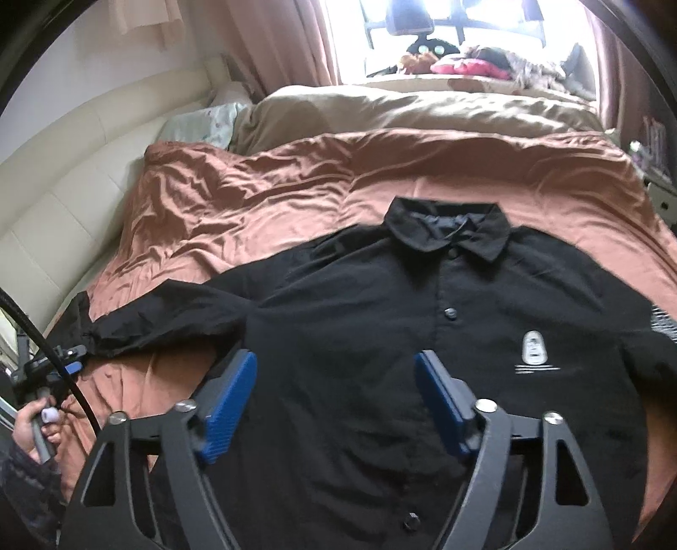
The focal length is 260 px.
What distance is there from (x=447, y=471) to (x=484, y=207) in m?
0.38

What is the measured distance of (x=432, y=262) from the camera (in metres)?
0.34

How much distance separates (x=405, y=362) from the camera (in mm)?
267

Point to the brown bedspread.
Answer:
(254, 203)

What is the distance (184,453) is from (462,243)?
1.233 feet

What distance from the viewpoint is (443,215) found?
391 millimetres

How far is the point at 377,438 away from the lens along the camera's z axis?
22.2 centimetres

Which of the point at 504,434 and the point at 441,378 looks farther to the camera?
the point at 441,378

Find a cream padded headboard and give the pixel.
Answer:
(64, 178)

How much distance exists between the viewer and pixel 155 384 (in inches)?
12.72

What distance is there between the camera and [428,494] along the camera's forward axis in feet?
0.53

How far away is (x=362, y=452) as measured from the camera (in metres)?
0.21

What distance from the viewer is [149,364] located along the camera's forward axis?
0.35 meters

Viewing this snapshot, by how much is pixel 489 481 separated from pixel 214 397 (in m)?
0.09

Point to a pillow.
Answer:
(199, 127)

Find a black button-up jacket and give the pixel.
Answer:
(381, 339)

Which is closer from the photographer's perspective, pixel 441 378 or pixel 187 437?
pixel 187 437

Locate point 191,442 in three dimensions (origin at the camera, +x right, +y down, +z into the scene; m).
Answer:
(-0.043, 0.048, 0.058)

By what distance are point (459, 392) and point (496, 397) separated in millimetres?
187

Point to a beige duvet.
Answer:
[402, 110]

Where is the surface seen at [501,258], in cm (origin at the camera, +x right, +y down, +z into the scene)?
(22.7, -3.0, 31.5)
